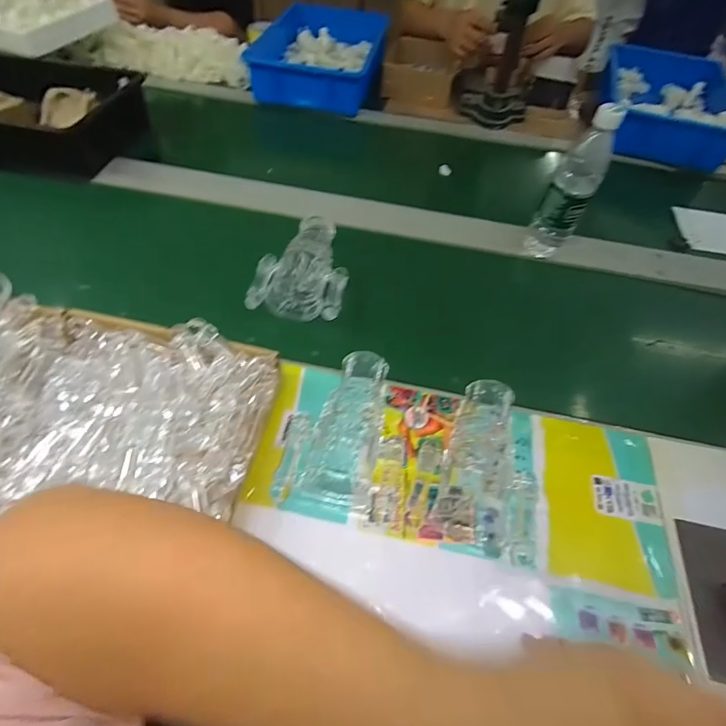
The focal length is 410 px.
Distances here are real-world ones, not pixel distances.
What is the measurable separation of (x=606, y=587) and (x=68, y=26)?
54.23 inches

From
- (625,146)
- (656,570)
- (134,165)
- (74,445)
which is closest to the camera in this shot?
(74,445)

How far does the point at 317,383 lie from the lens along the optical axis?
0.523 m

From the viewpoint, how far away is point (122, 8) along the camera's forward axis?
3.622 ft

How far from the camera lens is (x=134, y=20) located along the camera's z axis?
43.47 inches

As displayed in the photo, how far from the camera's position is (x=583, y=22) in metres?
1.118

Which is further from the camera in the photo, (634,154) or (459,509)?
(634,154)

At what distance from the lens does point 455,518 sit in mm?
435

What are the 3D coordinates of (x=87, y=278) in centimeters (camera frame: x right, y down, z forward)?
(-66.8, -20.5, 99.3)

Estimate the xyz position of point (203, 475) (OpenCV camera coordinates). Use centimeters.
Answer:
(-15.4, 10.9, 39.3)

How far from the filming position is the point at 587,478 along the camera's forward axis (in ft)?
1.575

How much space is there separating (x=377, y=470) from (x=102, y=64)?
1205mm

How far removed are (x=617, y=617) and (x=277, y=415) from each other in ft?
1.368

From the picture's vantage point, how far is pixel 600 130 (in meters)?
0.550

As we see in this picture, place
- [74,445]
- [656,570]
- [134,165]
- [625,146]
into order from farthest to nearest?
1. [625,146]
2. [134,165]
3. [656,570]
4. [74,445]

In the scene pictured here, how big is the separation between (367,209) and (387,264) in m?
0.136

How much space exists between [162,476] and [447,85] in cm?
100.1

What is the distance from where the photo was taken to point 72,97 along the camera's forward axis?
73.7 centimetres

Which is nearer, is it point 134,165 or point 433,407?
point 433,407

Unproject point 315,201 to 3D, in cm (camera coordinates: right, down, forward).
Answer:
(-10.8, -37.0, 93.5)

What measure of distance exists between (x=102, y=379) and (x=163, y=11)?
1.223 m

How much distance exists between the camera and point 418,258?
0.884 meters

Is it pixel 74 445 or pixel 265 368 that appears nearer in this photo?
pixel 74 445
